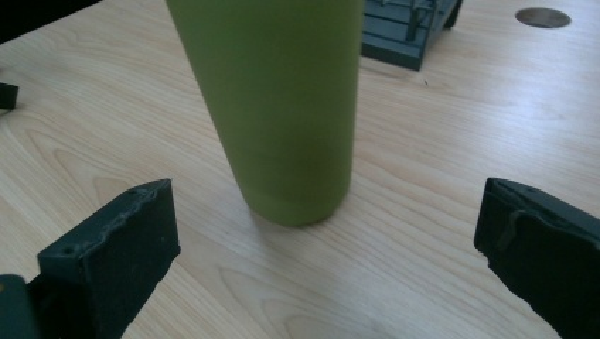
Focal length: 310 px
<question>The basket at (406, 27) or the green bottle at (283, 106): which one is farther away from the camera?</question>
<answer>The basket.</answer>
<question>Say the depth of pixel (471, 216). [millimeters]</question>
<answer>179 millimeters.</answer>
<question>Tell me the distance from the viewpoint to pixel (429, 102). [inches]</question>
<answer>9.8 inches.</answer>
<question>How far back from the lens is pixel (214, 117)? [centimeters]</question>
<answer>13.9 centimeters.</answer>
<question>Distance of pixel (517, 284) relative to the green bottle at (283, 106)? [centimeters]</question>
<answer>9.0 centimeters.</answer>
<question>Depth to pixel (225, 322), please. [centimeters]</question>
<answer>15.3 centimeters.</answer>
